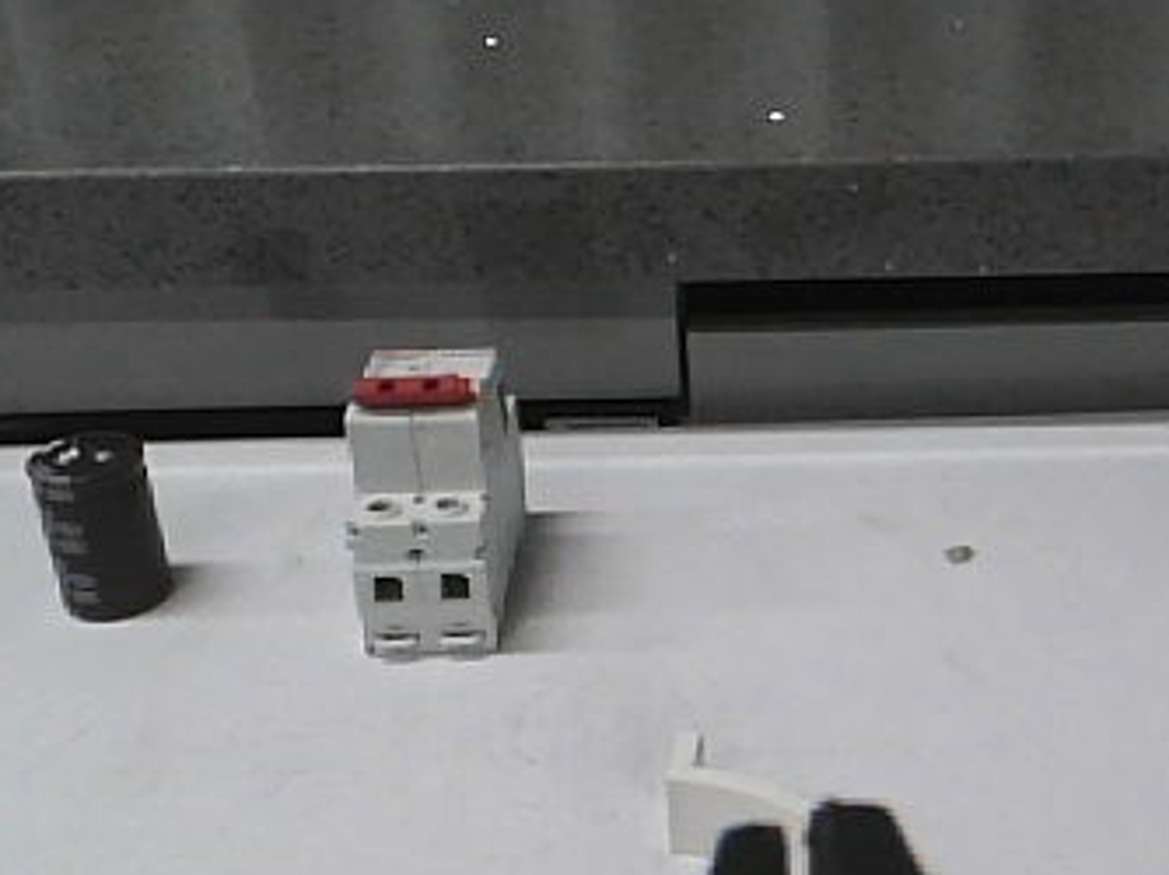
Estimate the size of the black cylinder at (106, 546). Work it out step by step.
Actual size ≈ 5.3 cm
Opposite edges: (78, 434), (124, 617)
Size in the image = √((124 − 78)² + (617 − 434)²) = 189 px
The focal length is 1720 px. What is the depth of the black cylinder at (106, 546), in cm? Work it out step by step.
Distance from the camera = focal length × actual size ÷ size in the image = 1720 × 5.3 ÷ 189 = 48.2 cm
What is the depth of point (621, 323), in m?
0.575
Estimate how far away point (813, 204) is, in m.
0.536
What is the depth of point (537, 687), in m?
0.455
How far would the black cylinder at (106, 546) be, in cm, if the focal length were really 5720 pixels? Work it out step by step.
Distance from the camera = focal length × actual size ÷ size in the image = 5720 × 5.3 ÷ 189 = 160.4 cm
